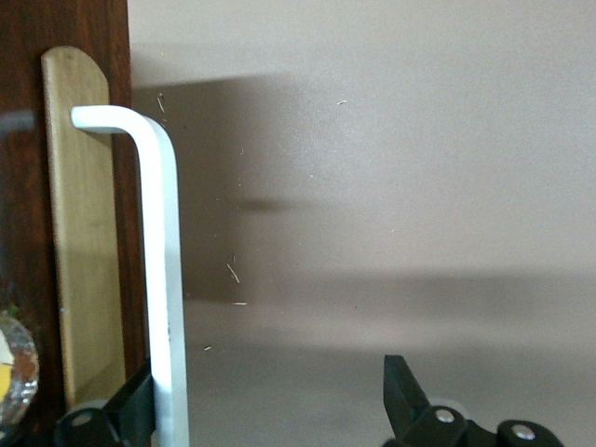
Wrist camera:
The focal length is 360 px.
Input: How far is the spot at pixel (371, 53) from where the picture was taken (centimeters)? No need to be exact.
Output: about 24 cm
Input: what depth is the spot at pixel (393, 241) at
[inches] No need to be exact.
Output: about 10 in
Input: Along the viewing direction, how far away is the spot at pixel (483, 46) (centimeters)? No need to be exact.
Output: about 23 cm
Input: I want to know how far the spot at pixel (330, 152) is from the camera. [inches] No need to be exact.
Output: about 10 in
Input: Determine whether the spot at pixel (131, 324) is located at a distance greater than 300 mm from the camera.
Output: no
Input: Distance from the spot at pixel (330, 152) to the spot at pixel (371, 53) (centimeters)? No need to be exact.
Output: about 7 cm
